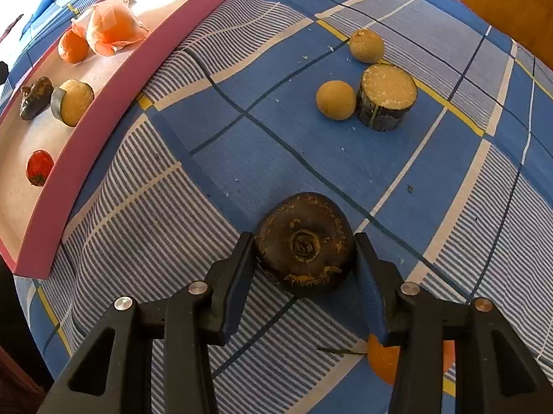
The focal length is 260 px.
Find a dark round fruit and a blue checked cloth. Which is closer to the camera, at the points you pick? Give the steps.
Dark round fruit: pixel (305, 245), depth ≈ 10.2 cm
Blue checked cloth: pixel (498, 194), depth ≈ 13.5 cm
Depths: 10.2 < 13.5
Answer: dark round fruit
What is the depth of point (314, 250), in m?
0.101
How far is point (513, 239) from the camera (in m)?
0.122
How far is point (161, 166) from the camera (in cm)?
12.6
